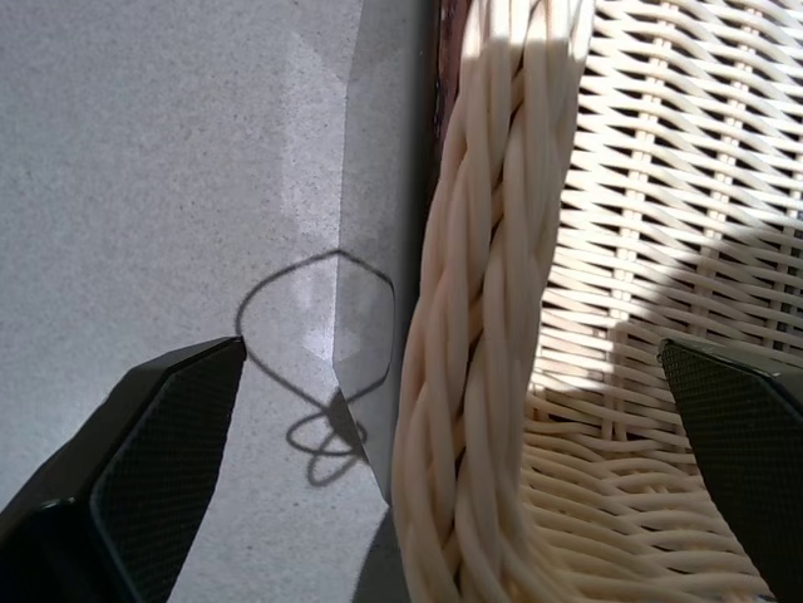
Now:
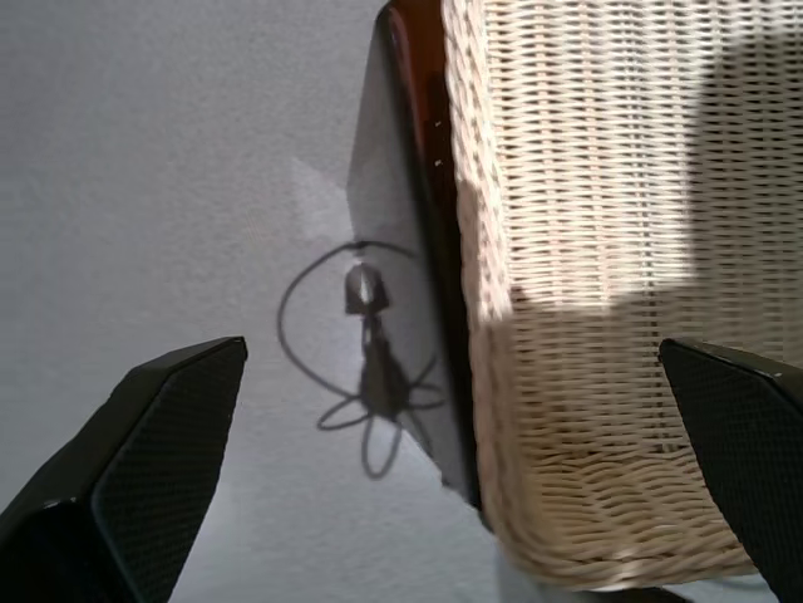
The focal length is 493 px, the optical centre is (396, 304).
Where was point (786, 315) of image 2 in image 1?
out of view
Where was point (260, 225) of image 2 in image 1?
[231, 100]
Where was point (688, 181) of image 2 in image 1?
out of view
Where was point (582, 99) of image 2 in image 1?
out of view
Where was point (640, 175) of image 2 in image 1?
out of view
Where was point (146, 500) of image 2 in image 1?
on the gripper
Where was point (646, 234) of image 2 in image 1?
out of view
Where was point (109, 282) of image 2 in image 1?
[27, 123]
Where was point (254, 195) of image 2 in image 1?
[232, 61]
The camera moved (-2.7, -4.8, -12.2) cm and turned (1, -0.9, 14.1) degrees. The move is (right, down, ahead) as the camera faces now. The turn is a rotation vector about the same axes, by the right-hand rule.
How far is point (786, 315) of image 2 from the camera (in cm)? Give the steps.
In image 1: out of view, so can't triangulate
Estimated depth: about 26.0 cm
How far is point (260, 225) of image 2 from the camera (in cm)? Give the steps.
In image 1: (231, 100)
Lens distortion: small
Corrected for the turn = (231, 100) rotated by (-1, 0.9, -14.1) degrees = (197, 156)
Parallax in y = 156 - 225 = -69 px
Pixels from centre = 156 - 304 = -148 px
Depth = (focal length * move down - pixels from centre * move ahead) / parallax = (493 * (-4.8) - (-148) * (-12.2)) / (-69) = (-2366.4 - 1805.6) / (-69) = -4172 / (-69) = 60.5 cm
